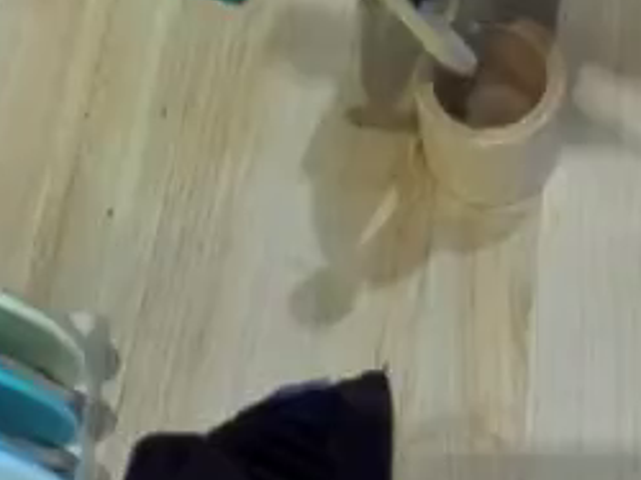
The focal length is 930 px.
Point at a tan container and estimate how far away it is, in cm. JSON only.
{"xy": [519, 70], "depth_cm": 37.3}
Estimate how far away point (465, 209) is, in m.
0.405
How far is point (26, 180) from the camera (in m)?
0.432
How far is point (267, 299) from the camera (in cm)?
40.3
